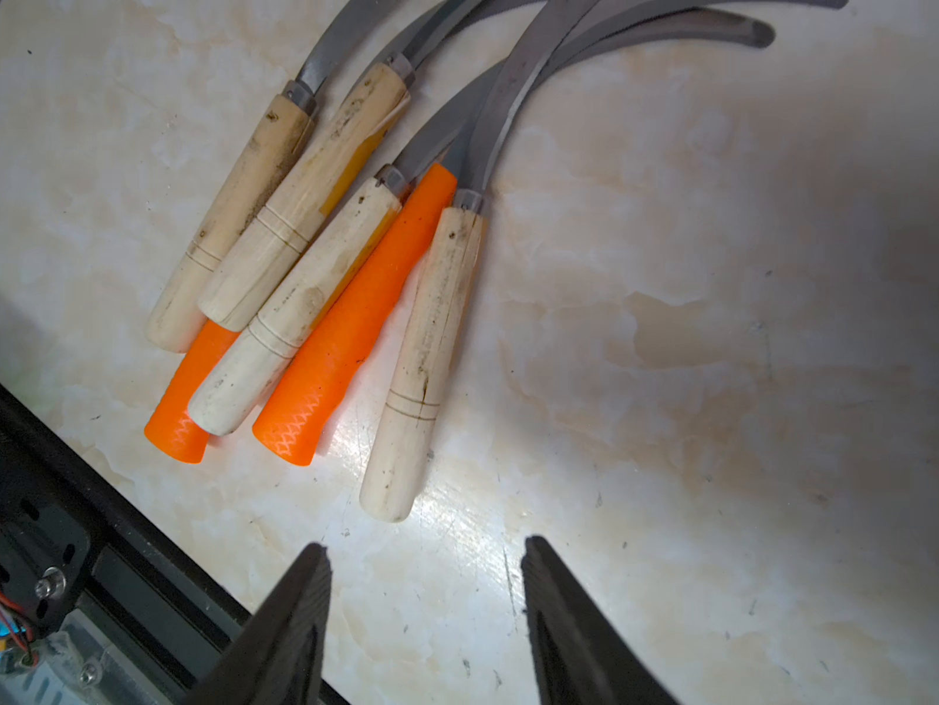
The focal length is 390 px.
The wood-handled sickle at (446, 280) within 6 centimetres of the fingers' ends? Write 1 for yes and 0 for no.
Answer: 0
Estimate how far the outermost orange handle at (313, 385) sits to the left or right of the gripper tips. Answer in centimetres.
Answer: I'd say 5.4 centimetres to the left.
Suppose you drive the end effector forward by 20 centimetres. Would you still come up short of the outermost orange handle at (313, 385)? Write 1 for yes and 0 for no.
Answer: 0
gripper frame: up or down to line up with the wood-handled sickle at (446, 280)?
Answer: Move up.
